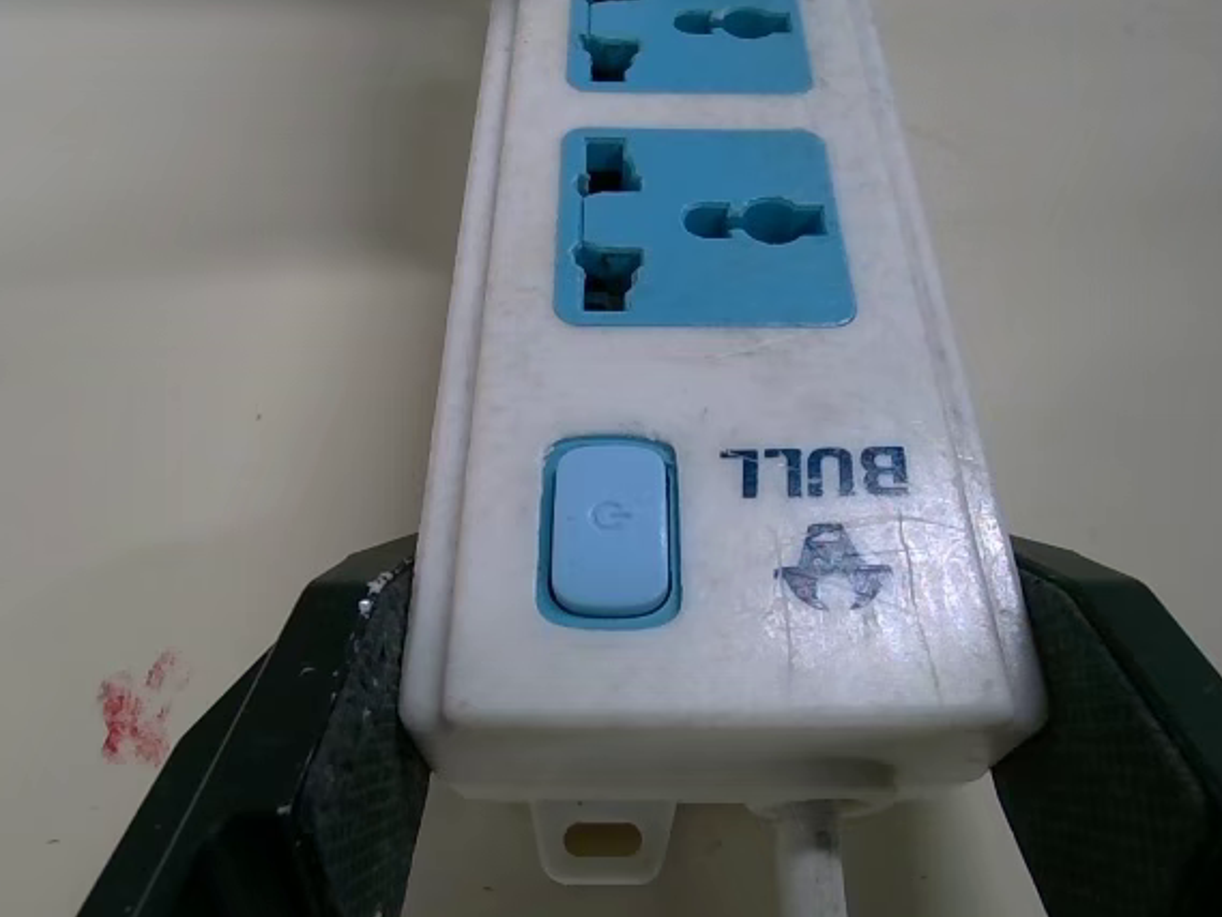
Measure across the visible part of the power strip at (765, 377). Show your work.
Real size ≈ 5.6 cm
Endpoints: (431, 464), (948, 330)
Size in the image = √((948 − 431)² + (464 − 330)²) = 534 px
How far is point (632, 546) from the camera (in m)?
0.078
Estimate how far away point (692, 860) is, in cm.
9.6
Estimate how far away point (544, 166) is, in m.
0.102
